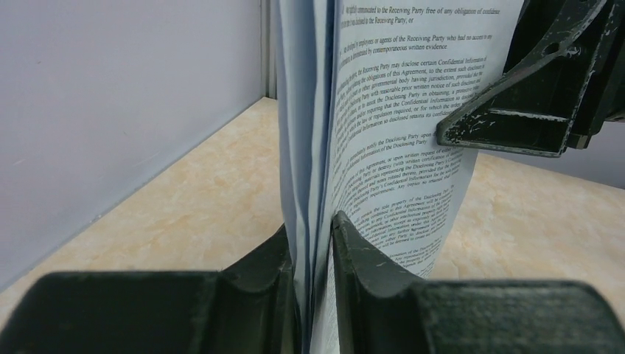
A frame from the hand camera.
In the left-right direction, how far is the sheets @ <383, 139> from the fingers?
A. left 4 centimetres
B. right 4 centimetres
B. right 4 centimetres
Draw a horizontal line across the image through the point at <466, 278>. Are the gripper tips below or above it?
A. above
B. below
A. above
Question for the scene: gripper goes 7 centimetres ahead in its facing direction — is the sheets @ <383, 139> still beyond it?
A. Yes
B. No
B. No
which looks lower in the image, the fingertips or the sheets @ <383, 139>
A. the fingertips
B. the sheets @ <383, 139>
A. the fingertips
